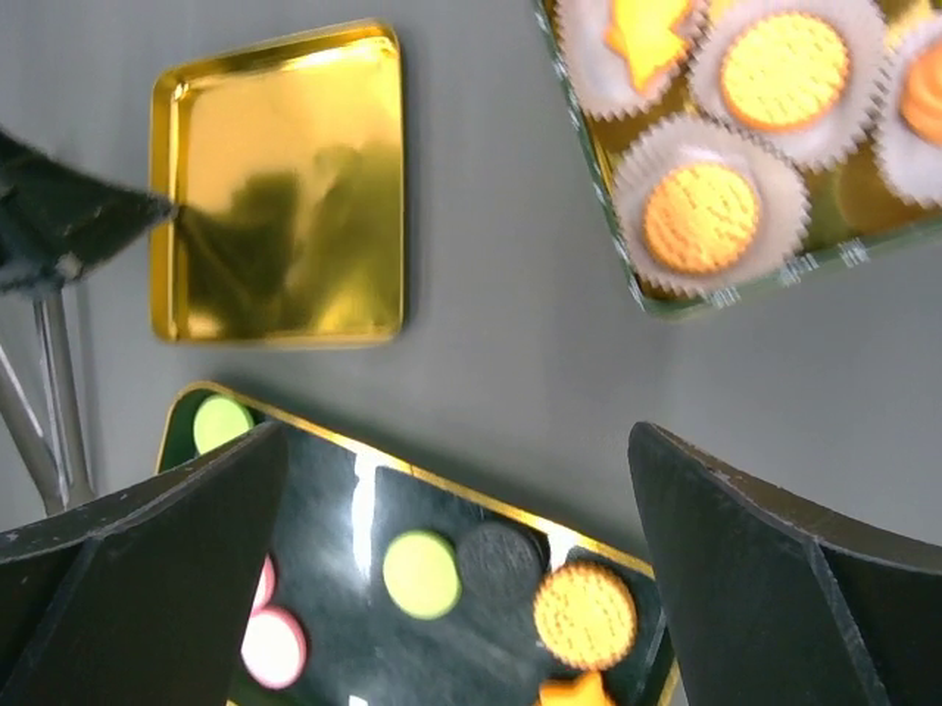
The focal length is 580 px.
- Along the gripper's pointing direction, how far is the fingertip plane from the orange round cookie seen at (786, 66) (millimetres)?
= 165
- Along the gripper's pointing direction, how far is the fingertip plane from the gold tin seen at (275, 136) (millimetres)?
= 247
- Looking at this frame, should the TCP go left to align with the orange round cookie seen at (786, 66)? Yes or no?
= no
